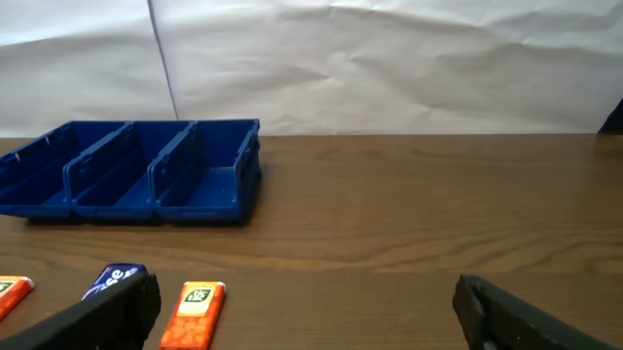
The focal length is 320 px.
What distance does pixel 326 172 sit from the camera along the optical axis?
50.2cm

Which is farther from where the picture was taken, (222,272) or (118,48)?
(118,48)

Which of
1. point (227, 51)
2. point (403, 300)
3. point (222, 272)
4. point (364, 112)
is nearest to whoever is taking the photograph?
point (403, 300)

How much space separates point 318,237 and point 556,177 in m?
0.384

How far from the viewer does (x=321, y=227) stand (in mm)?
385

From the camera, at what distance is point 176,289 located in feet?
1.010

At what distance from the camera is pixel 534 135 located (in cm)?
61.0

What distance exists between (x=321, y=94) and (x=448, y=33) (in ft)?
0.743

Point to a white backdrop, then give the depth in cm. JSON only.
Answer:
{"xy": [389, 58], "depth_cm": 53.2}

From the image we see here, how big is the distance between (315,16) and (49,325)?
523 mm

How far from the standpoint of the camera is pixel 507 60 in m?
0.535

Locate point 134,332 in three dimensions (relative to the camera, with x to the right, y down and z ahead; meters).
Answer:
(-0.046, 0.040, 0.082)

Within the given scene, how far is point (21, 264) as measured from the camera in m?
0.341

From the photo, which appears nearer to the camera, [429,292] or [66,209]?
[429,292]

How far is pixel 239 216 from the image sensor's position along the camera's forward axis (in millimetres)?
366

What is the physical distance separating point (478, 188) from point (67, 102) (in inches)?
28.66

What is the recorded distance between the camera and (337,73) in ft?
1.786

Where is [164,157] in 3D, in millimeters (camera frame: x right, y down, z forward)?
(-171, -25, 373)
